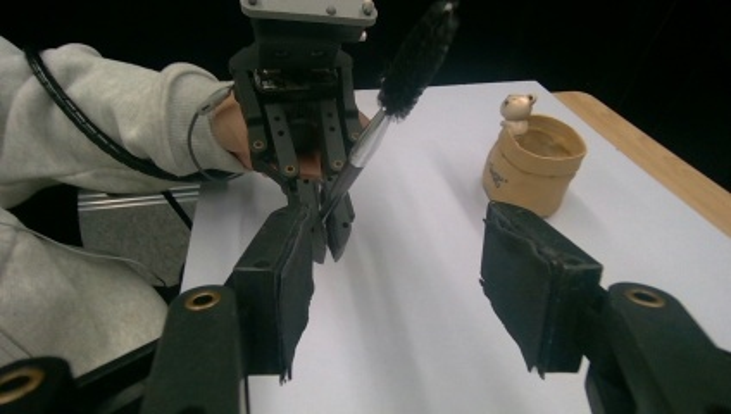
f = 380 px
Camera distance of point (x=152, y=232)? [centimeters] Reply in plain English.

128.5 centimetres.

Camera distance of point (x=393, y=230)? [centimeters] Reply in plain English.

34.9 centimetres.

Camera distance of point (x=476, y=225)? [centimeters] Reply in plain English.

35.9 centimetres.

Camera distance of point (x=416, y=218)? [centimeters] Reply in plain English.

36.2 centimetres.

Camera distance of point (x=93, y=100)? [centimeters] Reply in plain English.

29.6 centimetres.

Camera distance of point (x=214, y=275)? [centimeters] Reply in plain English.

30.5 centimetres.

Give me the depth of point (x=145, y=166). [centimeters] Reply in plain English.

Looks like 31.1 centimetres.

